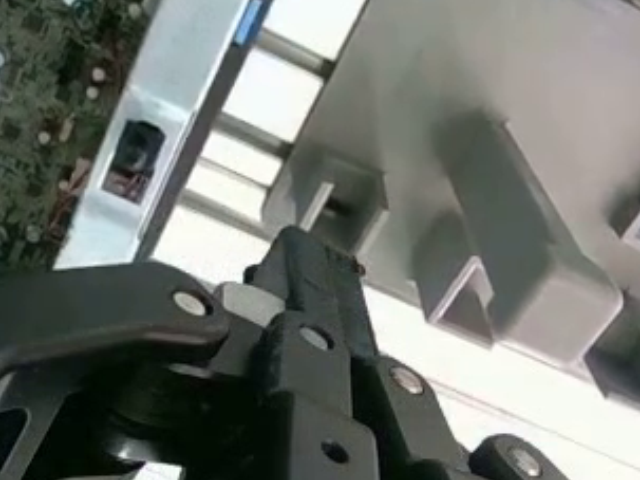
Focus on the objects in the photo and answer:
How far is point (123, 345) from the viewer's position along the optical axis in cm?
9.8

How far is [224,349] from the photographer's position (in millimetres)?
116

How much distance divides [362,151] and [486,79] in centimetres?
5.8

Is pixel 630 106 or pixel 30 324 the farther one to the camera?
pixel 630 106

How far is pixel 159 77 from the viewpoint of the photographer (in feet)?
0.603

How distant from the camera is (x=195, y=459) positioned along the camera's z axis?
111mm

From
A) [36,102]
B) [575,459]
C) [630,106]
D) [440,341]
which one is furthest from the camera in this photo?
[575,459]

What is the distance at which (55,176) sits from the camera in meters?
0.355

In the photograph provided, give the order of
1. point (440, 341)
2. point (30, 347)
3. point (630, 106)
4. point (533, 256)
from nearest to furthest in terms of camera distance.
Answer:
point (30, 347), point (533, 256), point (630, 106), point (440, 341)

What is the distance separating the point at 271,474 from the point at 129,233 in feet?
0.415

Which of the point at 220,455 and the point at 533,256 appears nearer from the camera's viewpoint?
the point at 220,455

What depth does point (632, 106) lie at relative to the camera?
1.193 feet

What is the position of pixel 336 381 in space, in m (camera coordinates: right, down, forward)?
(0.002, 0.019, 0.113)

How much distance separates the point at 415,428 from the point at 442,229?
0.274 m

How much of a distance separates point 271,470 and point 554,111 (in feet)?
1.005

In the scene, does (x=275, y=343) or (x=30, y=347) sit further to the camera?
(x=275, y=343)

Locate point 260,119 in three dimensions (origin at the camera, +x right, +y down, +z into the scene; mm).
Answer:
(-26, -51, 366)

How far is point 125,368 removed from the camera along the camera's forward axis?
4.05 inches

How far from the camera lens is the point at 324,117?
362mm

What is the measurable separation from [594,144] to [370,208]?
0.102 metres

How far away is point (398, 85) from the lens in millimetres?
357

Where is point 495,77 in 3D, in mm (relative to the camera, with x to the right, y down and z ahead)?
(71, -66, 356)

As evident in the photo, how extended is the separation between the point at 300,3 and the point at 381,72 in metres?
0.043
